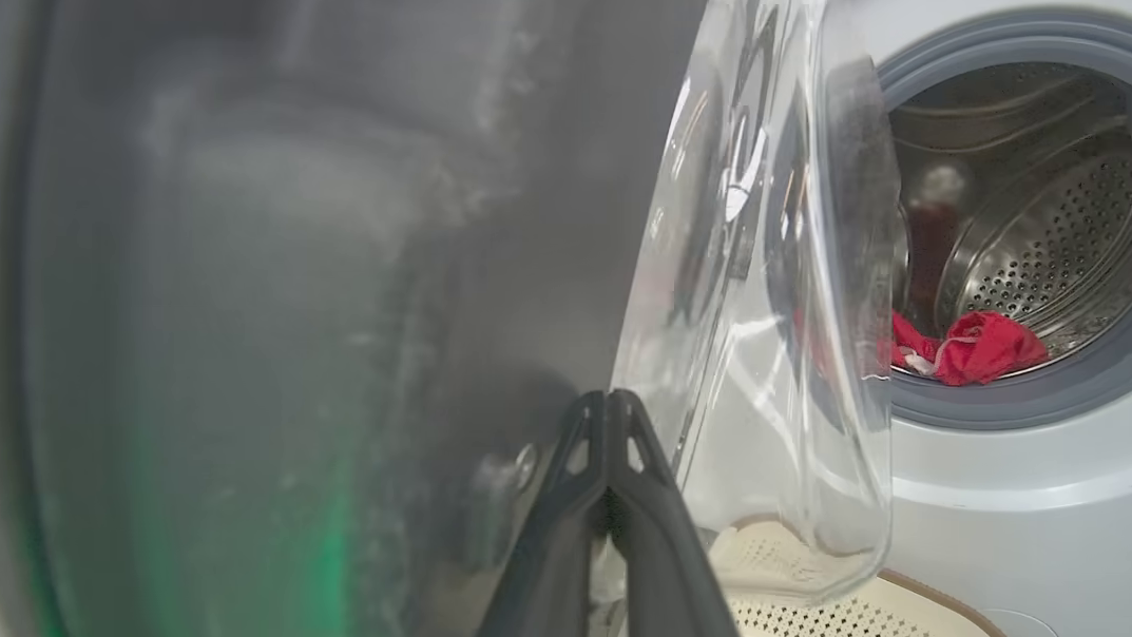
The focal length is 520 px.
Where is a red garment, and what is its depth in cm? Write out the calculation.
Pixel: (993, 347)
Opposite edges: (970, 313), (970, 382)
Size in pixels = 382 - 313 = 69 px
Actual size ~ 6.9 cm
Distance = focal length * actual size / size in pixels = 520 * 6.9 / 69 = 52.0 cm
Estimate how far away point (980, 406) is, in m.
0.459
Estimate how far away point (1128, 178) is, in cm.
56.4
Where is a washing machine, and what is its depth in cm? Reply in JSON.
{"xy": [1119, 482], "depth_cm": 41.6}
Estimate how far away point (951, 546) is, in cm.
50.3
